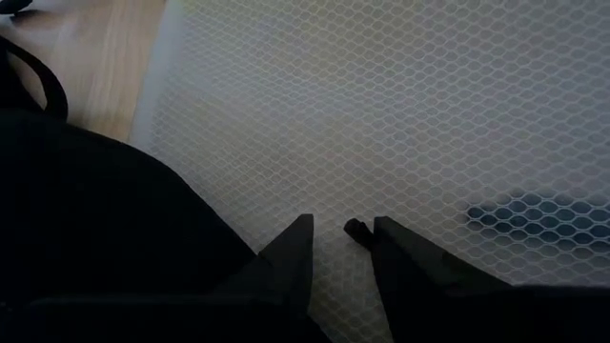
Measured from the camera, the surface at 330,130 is 121 mm away.
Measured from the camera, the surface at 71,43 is 183 mm away.
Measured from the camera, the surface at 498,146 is 103 mm away.
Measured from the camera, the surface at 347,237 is 109 mm away.
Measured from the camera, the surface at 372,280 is 103 mm away.
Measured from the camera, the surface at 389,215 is 107 mm away.
